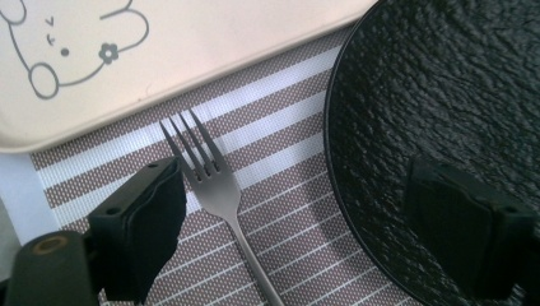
The striped mat located at (280, 158) or point (522, 213): which one is nearer the camera? Answer in a sentence.
The nearer to the camera, of the striped mat located at (280, 158) and point (522, 213), is point (522, 213).
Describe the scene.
A fork lies on a striped mat between a pale tray with a cartoon drawing and a textured black plate. Dark gripper fingers show at the lower left and right of the view.
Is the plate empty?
Yes, the part of the plate in view is empty.
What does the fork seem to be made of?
The fork seems to be made of metal.
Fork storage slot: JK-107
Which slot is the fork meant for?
Slot JK-107
